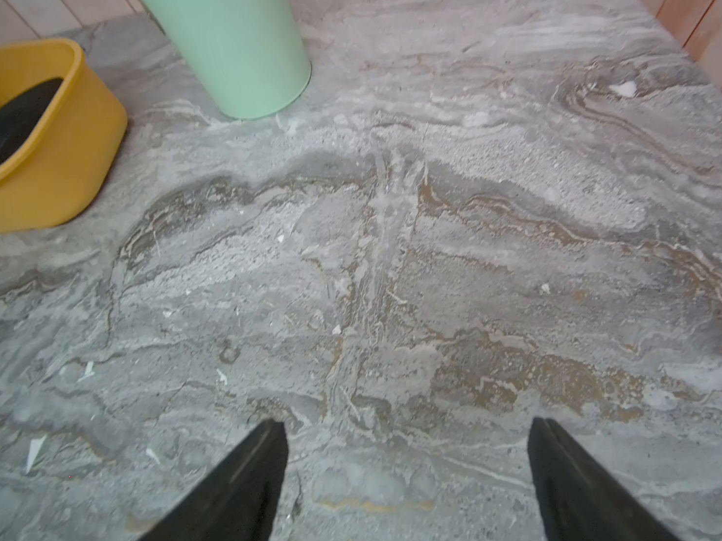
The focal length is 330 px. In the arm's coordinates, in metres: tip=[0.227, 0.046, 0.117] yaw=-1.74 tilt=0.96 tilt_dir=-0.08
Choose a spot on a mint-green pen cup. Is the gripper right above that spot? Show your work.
Mint-green pen cup: at (219, 3)
Spot straight below the gripper: (437, 437)
Offset right in the image ≈ -0.148 m
Offset up in the image ≈ 0.269 m
Image right, in the arm's axes = (cos(yaw), sin(yaw)) = (cos(-1.74), sin(-1.74)) = (-0.168, -0.986)
Image up, in the arm's axes = (-sin(yaw), cos(yaw)) = (0.986, -0.168)
Move = offset right × image right + offset up × image up = -0.148 × (-0.168, -0.986) + 0.269 × (0.986, -0.168) = (0.290, 0.101) m
Target = tip + move = (0.227, 0.046) + (0.290, 0.101) = (0.517, 0.147) m
Distance to move = √(0.290² + 0.101²) = 0.307 m
Lined up (within 0.02 m)? 0.307 ≥ 0.02, so no
